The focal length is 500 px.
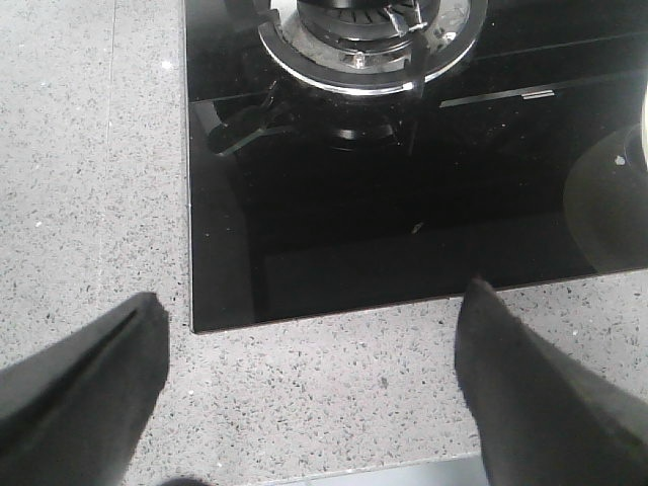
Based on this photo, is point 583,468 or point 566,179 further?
point 566,179

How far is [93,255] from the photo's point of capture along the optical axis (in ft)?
1.090

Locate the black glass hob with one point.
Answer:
[384,203]

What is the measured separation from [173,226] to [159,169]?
0.048 metres

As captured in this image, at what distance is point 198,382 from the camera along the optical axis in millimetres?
292

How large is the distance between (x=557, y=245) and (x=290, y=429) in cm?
19.4

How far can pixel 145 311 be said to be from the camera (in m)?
0.097

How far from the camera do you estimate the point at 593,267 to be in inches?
11.87

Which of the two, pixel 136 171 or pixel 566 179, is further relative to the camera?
pixel 136 171

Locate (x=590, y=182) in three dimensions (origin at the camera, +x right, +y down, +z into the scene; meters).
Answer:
(0.172, -0.025, 0.324)

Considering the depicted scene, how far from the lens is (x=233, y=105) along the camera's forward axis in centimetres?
37.4

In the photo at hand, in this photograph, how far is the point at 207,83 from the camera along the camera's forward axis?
0.386 meters

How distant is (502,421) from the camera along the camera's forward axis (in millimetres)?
91

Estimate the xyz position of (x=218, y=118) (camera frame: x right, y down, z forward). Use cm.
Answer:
(-7.9, -7.6, 37.1)

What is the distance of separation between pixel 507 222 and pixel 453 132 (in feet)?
0.247

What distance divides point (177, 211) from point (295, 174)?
0.084 m

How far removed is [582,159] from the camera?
1.089 ft

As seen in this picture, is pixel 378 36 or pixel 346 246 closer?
pixel 346 246
